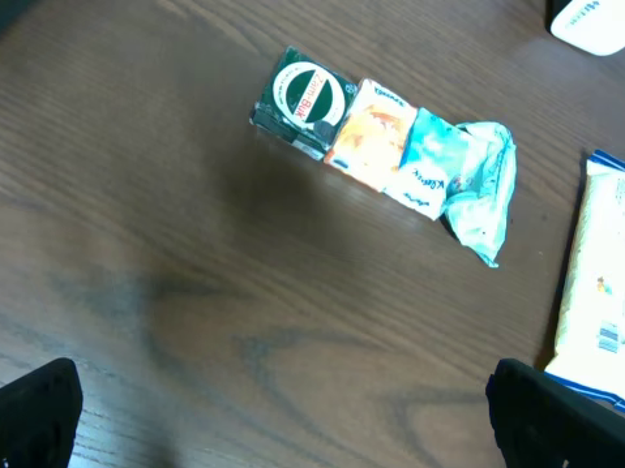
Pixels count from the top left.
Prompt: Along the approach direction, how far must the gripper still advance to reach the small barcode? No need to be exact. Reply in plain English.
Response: About 20 centimeters.

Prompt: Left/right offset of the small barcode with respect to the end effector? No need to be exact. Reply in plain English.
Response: Something like 27 centimeters to the right.

